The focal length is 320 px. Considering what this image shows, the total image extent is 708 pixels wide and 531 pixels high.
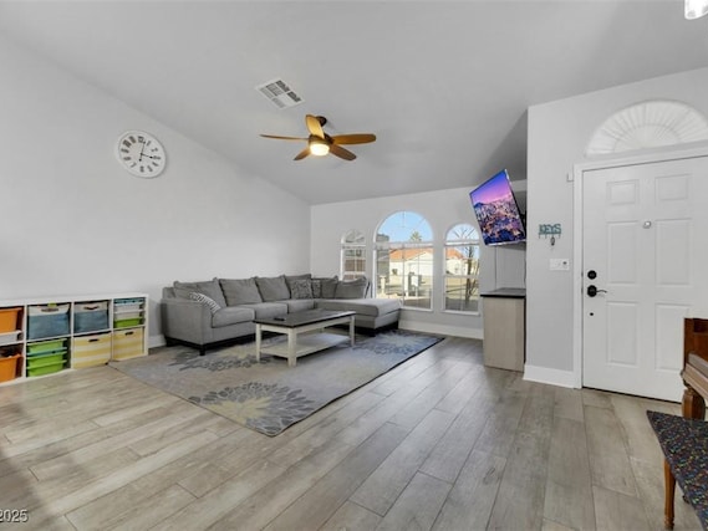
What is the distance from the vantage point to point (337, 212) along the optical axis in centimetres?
669

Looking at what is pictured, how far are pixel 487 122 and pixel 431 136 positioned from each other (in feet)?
2.24

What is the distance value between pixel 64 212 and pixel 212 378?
2.66 m

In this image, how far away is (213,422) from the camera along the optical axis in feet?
7.72

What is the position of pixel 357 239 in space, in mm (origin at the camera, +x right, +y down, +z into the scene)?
(82, -531, 6539)

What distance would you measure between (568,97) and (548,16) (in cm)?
95

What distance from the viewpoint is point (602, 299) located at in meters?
2.95

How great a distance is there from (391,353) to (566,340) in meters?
1.91

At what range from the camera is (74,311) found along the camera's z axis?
11.4 ft

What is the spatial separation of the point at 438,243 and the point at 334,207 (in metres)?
2.38

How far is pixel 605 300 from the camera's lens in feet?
9.64

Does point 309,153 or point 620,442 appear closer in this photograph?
point 620,442

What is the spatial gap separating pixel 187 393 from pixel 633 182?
4.37 meters

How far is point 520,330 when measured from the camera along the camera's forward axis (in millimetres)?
3496

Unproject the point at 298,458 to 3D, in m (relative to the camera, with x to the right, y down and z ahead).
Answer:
(-0.33, 1.15, 1.92)

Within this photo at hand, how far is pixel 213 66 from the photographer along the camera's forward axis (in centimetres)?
339

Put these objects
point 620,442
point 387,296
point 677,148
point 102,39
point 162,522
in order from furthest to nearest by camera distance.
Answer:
point 387,296 → point 102,39 → point 677,148 → point 620,442 → point 162,522

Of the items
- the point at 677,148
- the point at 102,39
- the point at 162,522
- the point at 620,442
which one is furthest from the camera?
the point at 102,39

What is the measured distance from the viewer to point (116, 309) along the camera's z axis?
3851 millimetres

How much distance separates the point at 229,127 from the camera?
4469mm

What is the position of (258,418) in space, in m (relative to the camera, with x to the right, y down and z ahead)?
(-0.71, 1.14, 2.39)

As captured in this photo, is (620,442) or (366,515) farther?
(620,442)

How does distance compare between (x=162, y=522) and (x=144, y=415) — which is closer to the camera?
(x=162, y=522)
